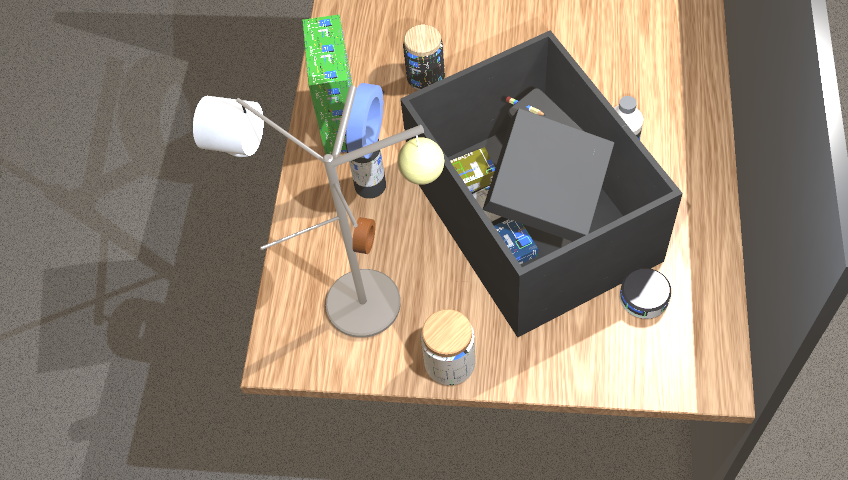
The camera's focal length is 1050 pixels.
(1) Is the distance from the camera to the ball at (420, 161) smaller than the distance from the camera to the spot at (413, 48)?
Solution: yes
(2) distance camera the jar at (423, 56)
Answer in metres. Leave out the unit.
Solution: 2.0
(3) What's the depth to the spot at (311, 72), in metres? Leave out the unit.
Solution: 1.9
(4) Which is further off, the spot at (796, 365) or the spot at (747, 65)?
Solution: spot at (747, 65)
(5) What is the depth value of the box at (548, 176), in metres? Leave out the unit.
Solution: 1.7
